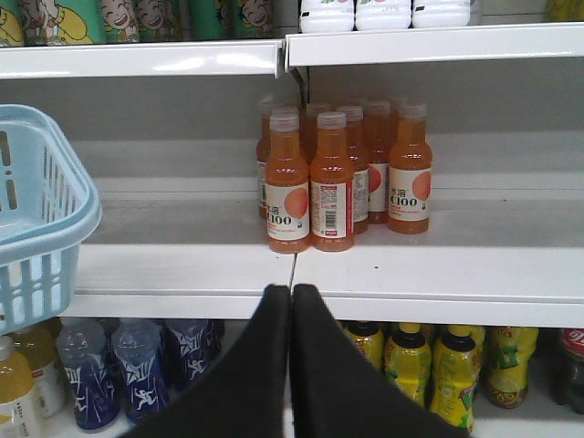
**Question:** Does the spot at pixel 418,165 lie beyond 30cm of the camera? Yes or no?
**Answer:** Yes

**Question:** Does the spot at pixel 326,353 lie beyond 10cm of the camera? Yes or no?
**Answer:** No

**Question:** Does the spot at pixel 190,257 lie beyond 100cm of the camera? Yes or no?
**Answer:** No

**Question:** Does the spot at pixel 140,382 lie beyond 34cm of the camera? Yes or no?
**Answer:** Yes

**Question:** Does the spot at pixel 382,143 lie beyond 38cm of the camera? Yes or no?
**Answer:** Yes

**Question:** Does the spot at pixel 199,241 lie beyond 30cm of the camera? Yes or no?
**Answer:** Yes

